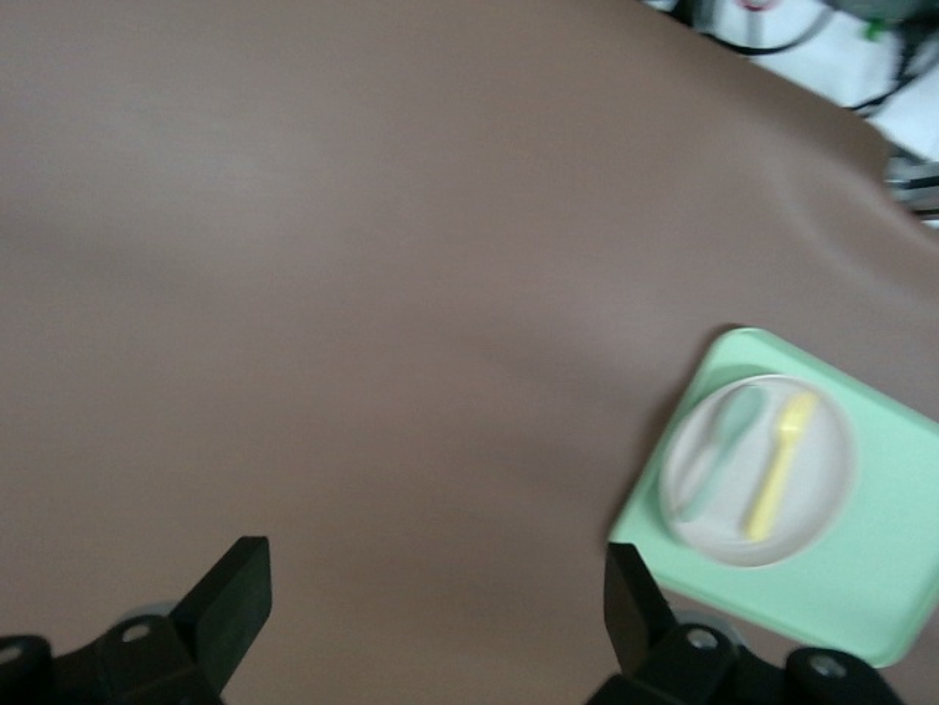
(1) Would the spoon at (738, 411) remain out ahead of the end effector after it moves 20 centimetres forward? Return a boolean.
Solution: true
(2) Operator check: the spoon at (738, 411) left or right of TCP?
Solution: right
